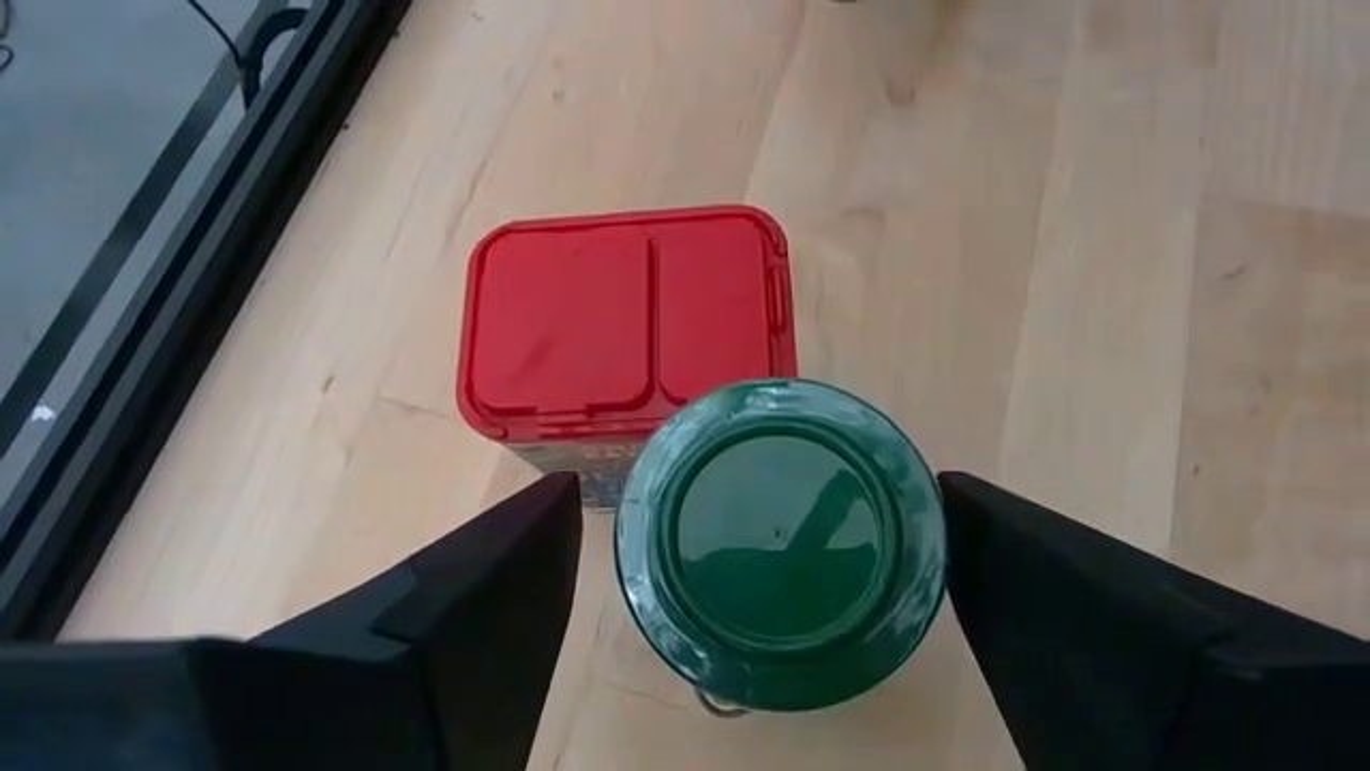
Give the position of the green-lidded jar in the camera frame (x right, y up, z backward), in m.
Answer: [0.012, -0.018, -0.090]
